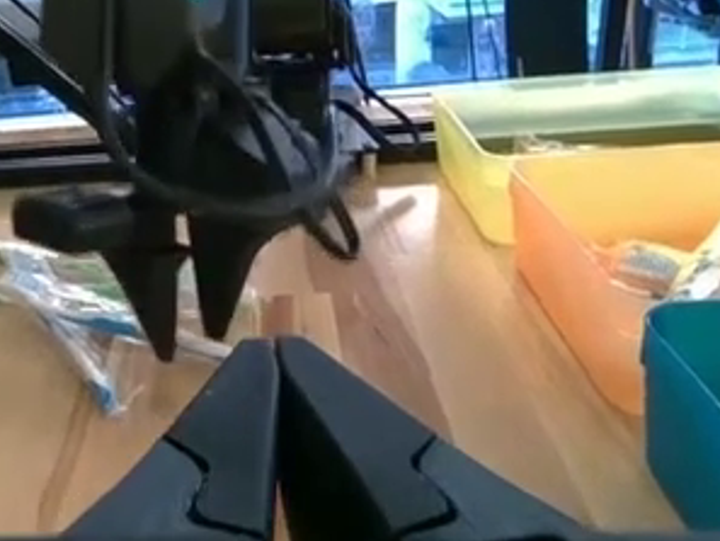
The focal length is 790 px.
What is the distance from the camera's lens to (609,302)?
0.384 meters

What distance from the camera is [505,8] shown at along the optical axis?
3.297 meters

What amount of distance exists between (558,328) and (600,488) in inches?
4.80

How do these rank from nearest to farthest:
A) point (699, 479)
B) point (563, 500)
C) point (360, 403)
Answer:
point (360, 403), point (699, 479), point (563, 500)

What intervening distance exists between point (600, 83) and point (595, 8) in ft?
8.828

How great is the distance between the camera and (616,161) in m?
0.530

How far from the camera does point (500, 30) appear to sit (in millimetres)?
3435

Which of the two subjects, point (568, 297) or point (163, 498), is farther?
point (568, 297)

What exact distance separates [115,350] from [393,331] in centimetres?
16.0

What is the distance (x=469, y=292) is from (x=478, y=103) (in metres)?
0.263

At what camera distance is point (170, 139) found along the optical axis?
351 millimetres

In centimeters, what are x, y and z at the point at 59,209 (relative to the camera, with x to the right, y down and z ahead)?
(-12.6, -2.5, 31.4)

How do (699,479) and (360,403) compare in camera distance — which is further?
(699,479)

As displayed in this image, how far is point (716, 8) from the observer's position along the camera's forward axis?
3139 millimetres

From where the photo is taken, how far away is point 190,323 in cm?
46.9

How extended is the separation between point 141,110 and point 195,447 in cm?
30.5

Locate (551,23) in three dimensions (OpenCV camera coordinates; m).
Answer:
(0.738, -0.982, 3.251)

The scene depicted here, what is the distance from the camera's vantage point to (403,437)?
0.250 feet

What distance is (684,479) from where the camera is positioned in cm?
33.5

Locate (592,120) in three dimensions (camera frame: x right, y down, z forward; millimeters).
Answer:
(195, -131, 720)

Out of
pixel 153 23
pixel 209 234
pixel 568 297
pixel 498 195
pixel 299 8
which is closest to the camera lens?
pixel 153 23

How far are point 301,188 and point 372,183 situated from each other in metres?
0.324

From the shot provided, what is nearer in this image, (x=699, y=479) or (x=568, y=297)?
(x=699, y=479)
